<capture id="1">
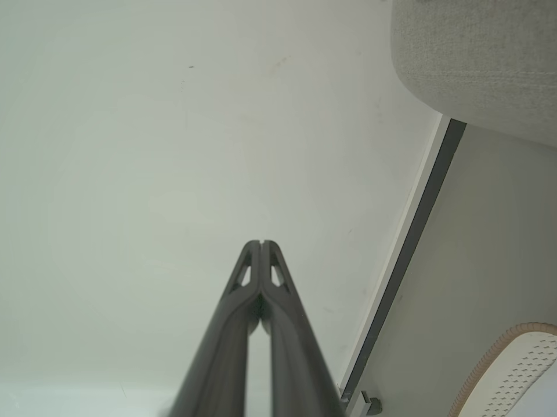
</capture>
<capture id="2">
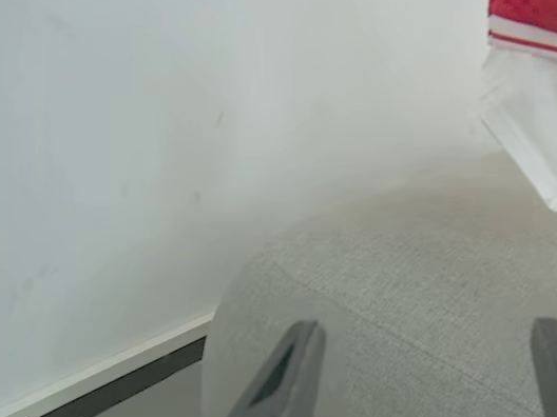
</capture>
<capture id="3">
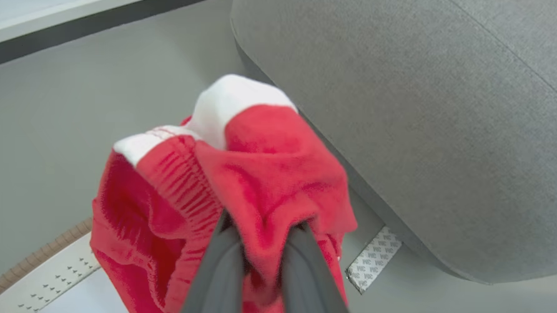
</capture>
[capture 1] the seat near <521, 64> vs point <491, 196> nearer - the seat near <521, 64>
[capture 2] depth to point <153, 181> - 626 mm
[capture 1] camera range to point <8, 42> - 483 mm
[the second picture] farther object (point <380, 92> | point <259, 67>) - point <380, 92>
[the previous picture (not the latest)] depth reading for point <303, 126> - 763 mm
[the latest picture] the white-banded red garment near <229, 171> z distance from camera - 85 mm
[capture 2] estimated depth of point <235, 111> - 671 mm
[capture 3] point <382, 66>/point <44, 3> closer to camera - point <382, 66>
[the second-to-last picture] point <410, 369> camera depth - 329 mm
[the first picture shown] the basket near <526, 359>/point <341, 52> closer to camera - the basket near <526, 359>
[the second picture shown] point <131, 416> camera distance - 674 mm
